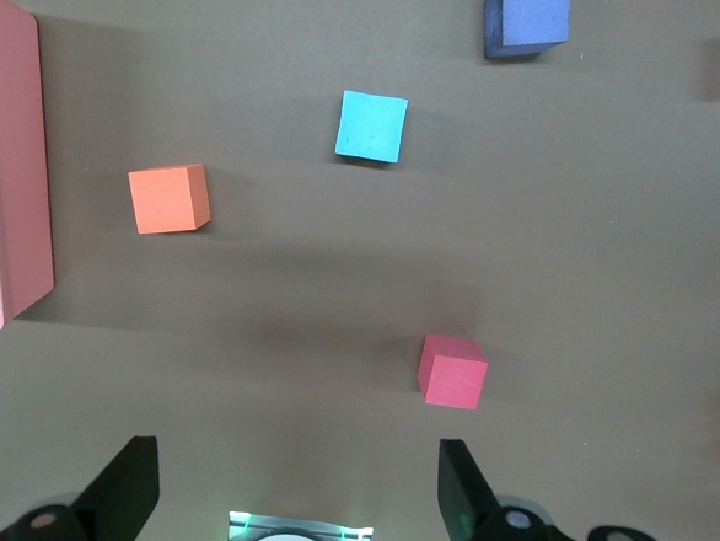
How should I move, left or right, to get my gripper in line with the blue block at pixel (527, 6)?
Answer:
Measured against the claw, the blue block at pixel (527, 6) lies right.
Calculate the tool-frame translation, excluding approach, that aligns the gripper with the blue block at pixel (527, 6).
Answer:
The sideways and vertical offset from the gripper's axis to the blue block at pixel (527, 6) is 18.5 centimetres right and 27.2 centimetres up.
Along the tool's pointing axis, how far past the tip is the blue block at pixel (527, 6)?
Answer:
Moving straight along its axis, the tool tip reaches the level of the blue block at pixel (527, 6) after 28.1 centimetres.
